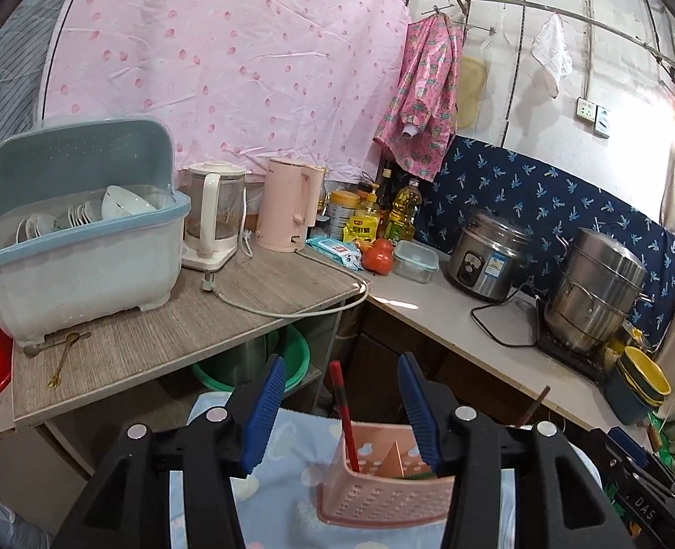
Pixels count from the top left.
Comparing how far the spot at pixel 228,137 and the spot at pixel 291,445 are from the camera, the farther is the spot at pixel 228,137.
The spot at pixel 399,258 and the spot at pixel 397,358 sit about 0.309 metres from each other.
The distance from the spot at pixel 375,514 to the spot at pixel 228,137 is 0.808 metres.
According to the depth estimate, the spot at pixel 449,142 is 1.039 metres from the camera.
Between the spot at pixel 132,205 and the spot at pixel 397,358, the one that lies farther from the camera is the spot at pixel 397,358.
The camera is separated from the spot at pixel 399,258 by 0.851 metres.
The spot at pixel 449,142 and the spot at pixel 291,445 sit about 1.183 metres from each other.
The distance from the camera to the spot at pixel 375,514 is 0.231 metres.
